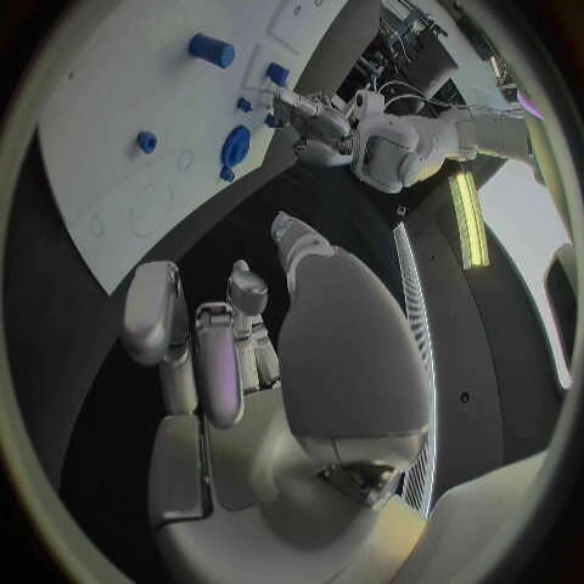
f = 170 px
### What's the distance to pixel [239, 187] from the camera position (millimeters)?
Approximately 381 mm.

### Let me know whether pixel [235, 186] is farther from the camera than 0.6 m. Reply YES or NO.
NO.

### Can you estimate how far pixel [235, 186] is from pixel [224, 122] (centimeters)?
Approximately 19.0 cm.

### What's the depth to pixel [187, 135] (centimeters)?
Approximately 13.4 cm.

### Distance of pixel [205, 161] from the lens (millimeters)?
Approximately 193 mm.

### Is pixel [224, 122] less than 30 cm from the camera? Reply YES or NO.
YES.

